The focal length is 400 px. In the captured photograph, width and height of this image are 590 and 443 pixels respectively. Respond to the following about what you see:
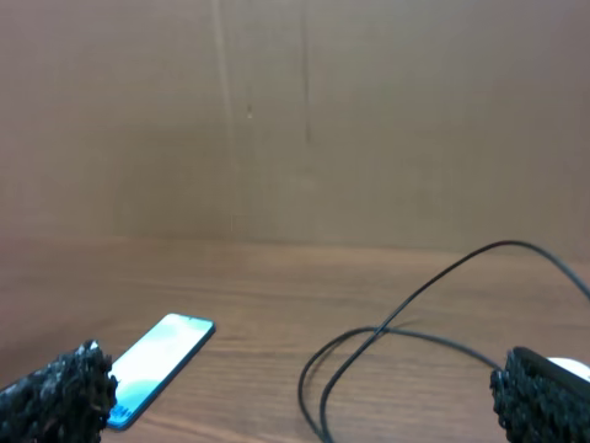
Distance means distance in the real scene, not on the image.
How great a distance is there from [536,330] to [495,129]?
0.279 meters

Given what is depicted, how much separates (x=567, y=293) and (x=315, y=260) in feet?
1.164

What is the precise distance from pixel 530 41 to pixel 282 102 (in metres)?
0.355

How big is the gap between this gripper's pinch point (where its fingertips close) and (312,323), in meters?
0.413

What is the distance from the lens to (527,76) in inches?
20.51

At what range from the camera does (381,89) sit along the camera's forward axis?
1.906ft

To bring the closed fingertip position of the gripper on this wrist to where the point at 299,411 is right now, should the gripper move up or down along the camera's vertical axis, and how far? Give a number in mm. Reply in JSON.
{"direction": "down", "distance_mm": 145}

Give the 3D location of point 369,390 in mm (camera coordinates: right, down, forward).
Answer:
(74, 166, 389)

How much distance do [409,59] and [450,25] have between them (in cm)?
6.6

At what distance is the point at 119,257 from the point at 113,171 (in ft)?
0.564

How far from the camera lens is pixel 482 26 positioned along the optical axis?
1.691 ft

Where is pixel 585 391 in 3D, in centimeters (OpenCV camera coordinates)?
(5.2, 3.0, 6.8)

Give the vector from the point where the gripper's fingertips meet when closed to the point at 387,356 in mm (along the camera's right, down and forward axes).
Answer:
(98, 113, 337)

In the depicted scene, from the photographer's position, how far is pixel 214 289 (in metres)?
0.588

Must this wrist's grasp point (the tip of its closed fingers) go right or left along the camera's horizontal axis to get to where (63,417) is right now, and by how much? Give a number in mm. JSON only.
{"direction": "left", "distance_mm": 48}

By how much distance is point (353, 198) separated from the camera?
0.654 meters

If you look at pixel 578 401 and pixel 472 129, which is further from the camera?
pixel 472 129

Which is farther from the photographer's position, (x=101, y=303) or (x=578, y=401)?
(x=101, y=303)

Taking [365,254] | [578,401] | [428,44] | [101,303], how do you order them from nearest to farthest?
1. [578,401]
2. [428,44]
3. [101,303]
4. [365,254]

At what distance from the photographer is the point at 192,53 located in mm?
644

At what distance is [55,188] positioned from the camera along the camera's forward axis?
82.8cm

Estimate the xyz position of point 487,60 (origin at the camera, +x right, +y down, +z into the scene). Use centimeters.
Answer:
(26.2, -21.9, 52.9)

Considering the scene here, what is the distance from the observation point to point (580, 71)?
501 millimetres

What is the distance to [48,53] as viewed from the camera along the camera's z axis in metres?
0.719

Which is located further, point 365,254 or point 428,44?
point 365,254

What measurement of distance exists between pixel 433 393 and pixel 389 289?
185 millimetres

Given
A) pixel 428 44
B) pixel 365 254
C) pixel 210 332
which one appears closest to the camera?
pixel 210 332
